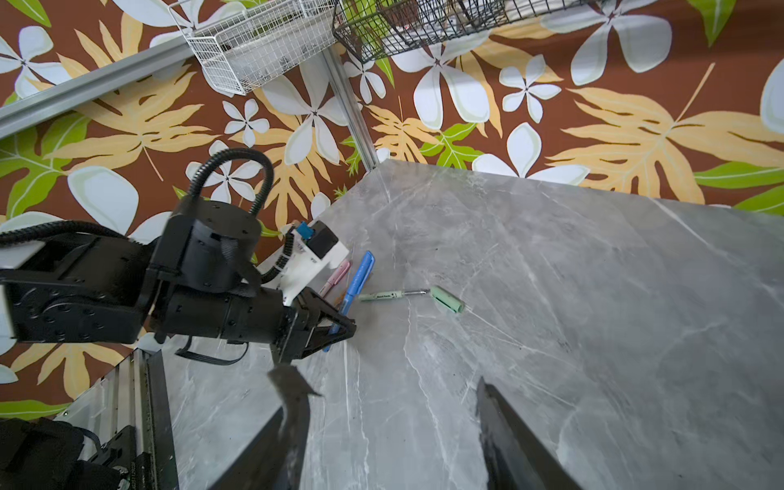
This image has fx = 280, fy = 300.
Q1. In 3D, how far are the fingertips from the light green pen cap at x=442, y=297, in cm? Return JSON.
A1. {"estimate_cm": 32.2}

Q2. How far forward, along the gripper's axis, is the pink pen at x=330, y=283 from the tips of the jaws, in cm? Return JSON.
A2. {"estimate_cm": 37.4}

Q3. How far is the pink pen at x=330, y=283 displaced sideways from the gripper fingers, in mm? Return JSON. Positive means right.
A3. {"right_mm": -109}

